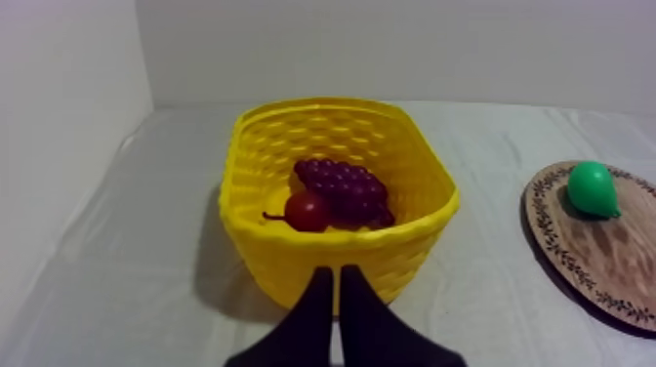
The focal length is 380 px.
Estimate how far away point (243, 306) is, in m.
0.334
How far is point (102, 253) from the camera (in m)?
0.398
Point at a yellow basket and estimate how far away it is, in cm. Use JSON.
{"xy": [360, 132], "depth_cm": 44.2}
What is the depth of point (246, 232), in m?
0.257
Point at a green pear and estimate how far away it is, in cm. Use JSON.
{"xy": [591, 187], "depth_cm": 39.2}
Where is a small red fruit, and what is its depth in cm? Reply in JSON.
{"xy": [306, 217], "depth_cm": 37.8}
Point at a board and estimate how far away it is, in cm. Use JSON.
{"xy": [597, 249], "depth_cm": 36.0}
